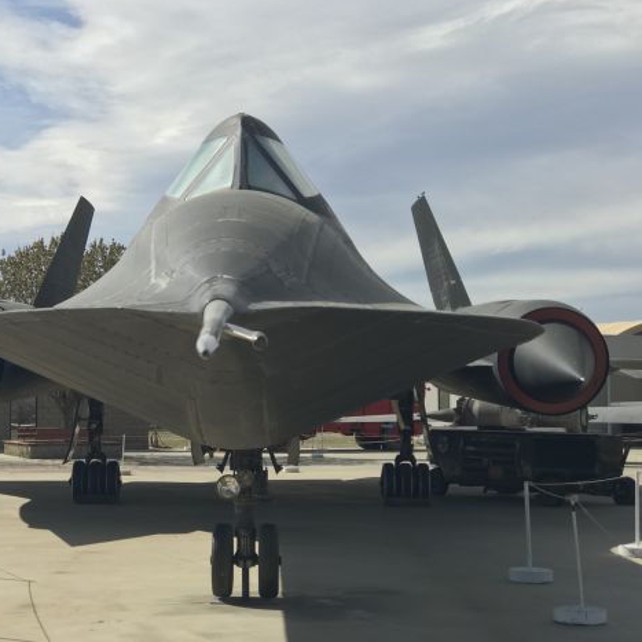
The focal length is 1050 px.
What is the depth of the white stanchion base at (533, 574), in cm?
884.4
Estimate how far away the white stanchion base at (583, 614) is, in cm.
712.9
